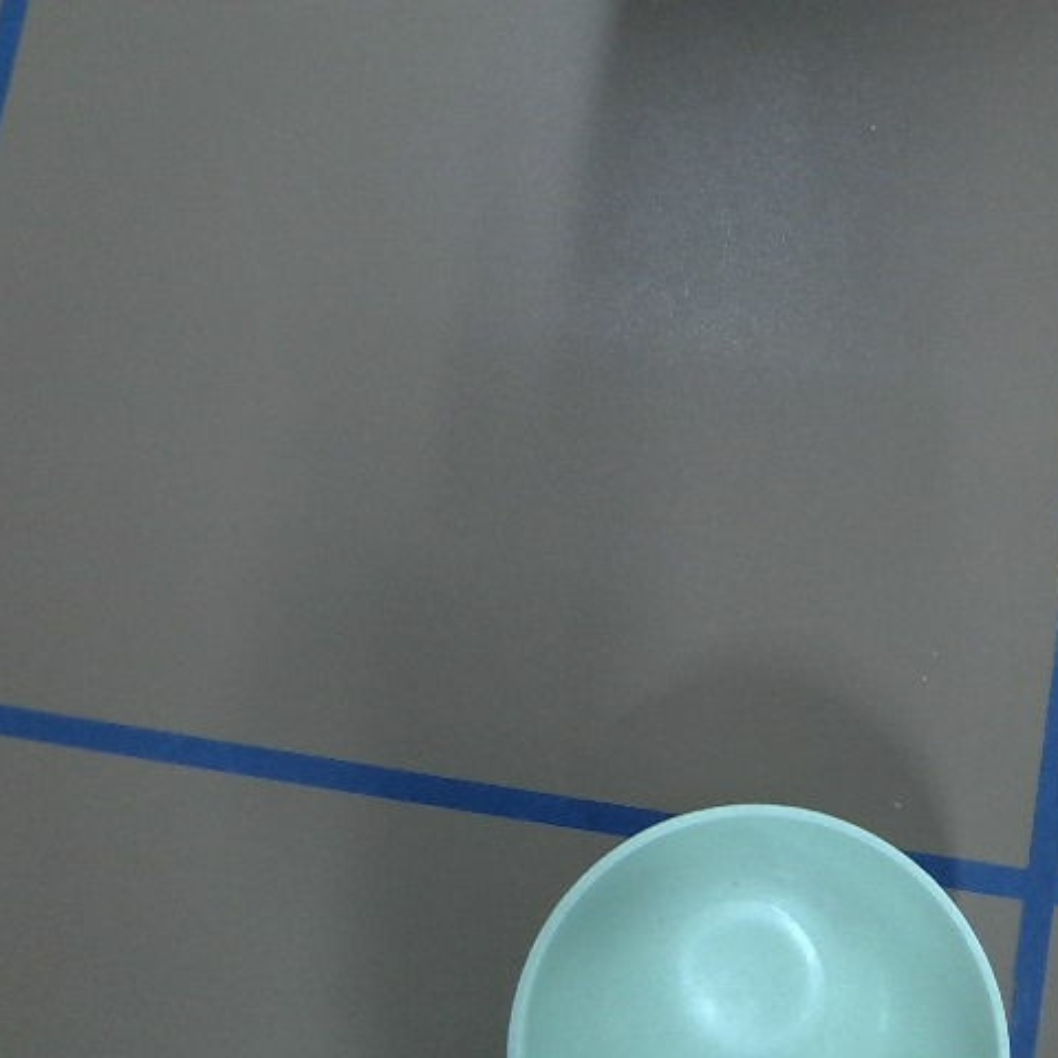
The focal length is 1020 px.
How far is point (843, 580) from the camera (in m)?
0.34
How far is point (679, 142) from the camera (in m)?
0.36
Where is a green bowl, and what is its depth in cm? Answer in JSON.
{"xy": [746, 931], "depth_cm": 32.4}
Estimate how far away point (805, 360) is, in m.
0.35
